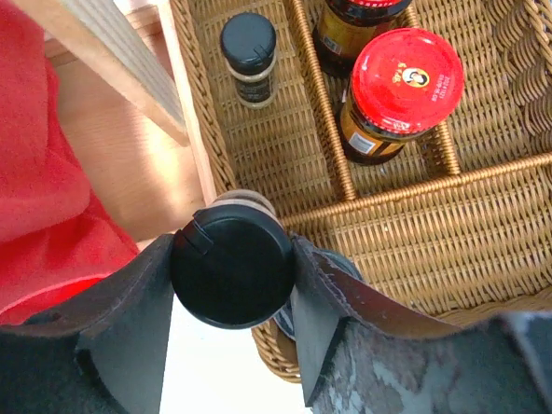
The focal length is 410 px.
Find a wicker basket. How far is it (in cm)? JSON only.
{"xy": [476, 227], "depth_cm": 35.8}
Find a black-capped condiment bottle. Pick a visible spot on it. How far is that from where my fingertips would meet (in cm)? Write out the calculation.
Where the fingertips would meet: pixel (232, 242), depth ≈ 14.9 cm
Black-capped condiment bottle: pixel (249, 38), depth ≈ 28.5 cm
Forward = object depth - fingertip depth = 28.5 - 14.9 = 13.6 cm
Right of the fingertips ≈ 1.1 cm
Down from the fingertips ≈ -12.8 cm
Straight-line distance = sqrt(forward^2 + right^2 + down^2) = sqrt(13.6^2 + 1.1^2 + (-12.8)^2) = 18.7 cm
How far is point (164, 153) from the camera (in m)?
0.398
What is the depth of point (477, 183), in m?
0.362
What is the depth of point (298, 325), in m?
0.118
